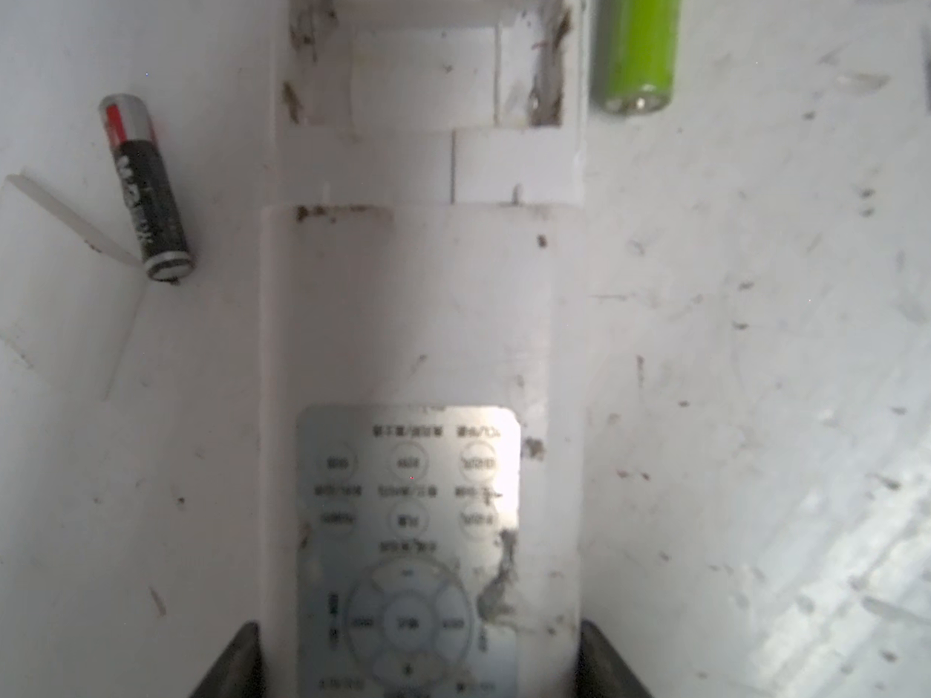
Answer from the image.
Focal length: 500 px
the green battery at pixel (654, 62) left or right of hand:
right
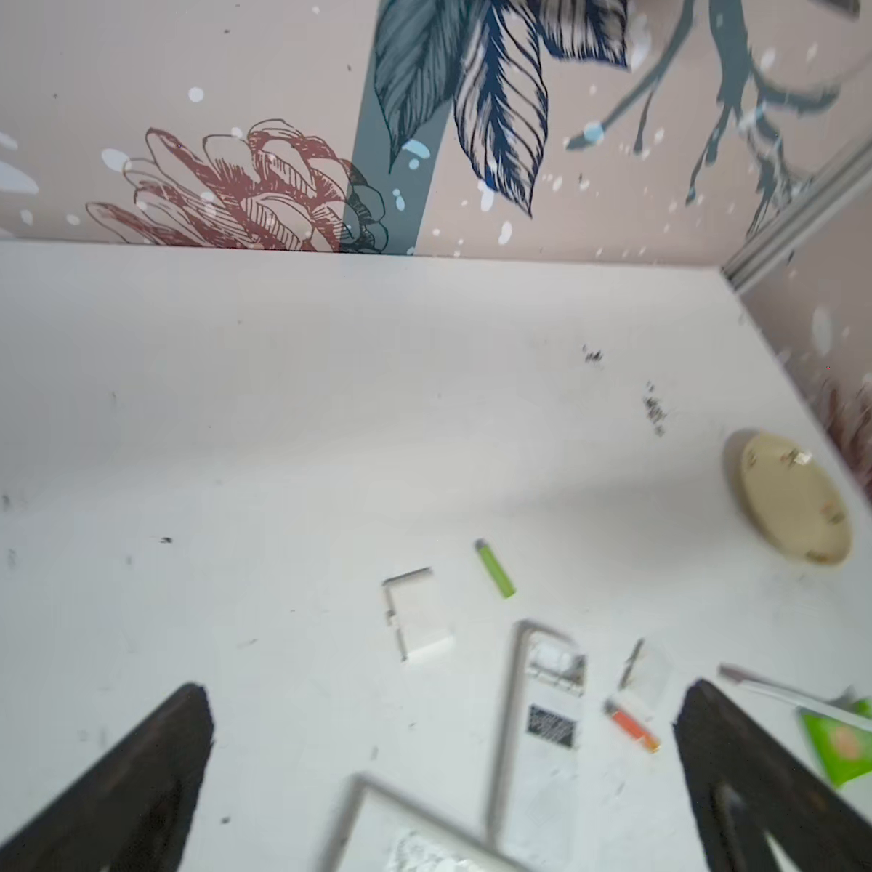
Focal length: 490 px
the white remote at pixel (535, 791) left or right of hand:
right
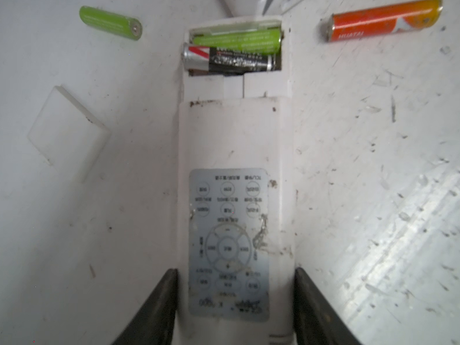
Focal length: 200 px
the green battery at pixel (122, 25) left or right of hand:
left
